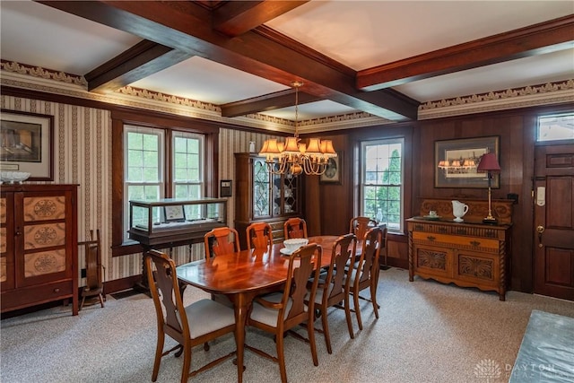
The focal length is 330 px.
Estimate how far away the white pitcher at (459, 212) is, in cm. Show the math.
Opposite edges: (458, 200), (458, 222)
Actual size ≈ 30.8 cm
Apparent size = 222 - 200 = 22 px
Distance from the camera = focal length × actual size / apparent size = 330 × 30.8 / 22 = 462.0 cm
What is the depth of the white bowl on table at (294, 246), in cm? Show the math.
Opposite edges: (285, 249), (307, 238)
Actual size ≈ 24.9 cm
Apparent size = √((307 - 285)² + (249 - 238)²) = 25 px
Distance from the camera = focal length × actual size / apparent size = 330 × 24.9 / 25 = 328.7 cm
